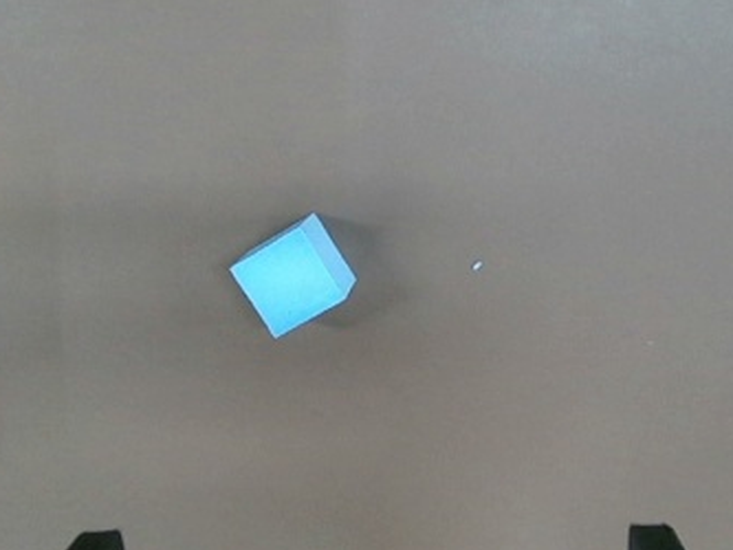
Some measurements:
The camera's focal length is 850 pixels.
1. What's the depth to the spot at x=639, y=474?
Depth: 66.6 centimeters.
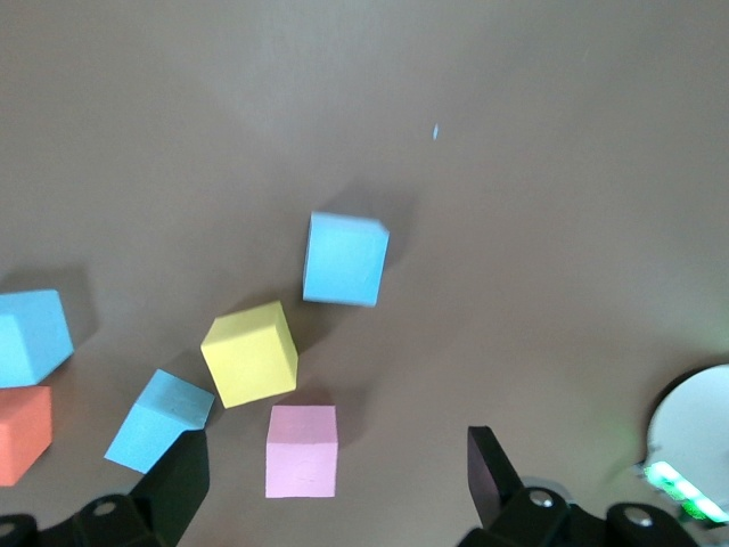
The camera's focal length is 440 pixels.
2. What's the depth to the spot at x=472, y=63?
Depth: 37.0 centimeters.
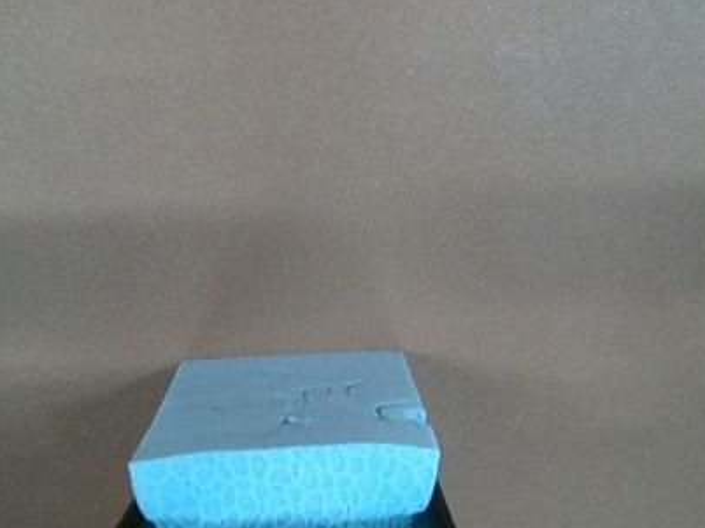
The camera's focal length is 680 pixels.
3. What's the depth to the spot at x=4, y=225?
Depth: 17.5 centimeters.
